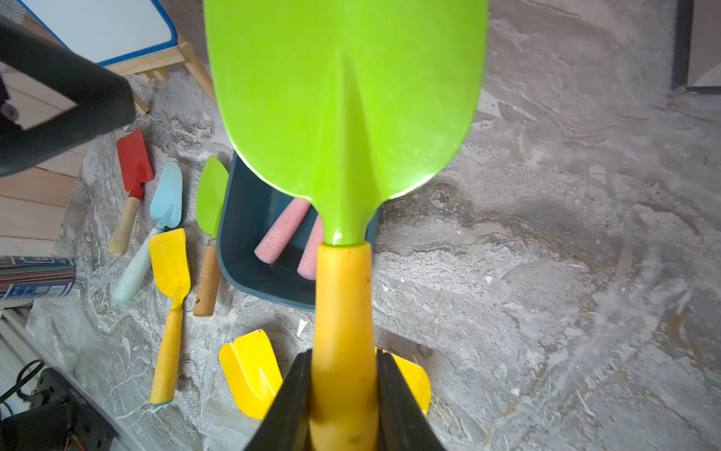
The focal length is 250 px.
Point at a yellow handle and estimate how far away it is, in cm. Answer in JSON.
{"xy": [344, 378], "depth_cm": 7.3}
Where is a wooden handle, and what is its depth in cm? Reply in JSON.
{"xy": [121, 235], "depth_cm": 36.8}
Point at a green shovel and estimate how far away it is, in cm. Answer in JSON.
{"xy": [346, 83], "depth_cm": 7.2}
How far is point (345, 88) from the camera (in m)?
0.073
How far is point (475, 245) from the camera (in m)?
0.239
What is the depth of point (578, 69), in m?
0.232
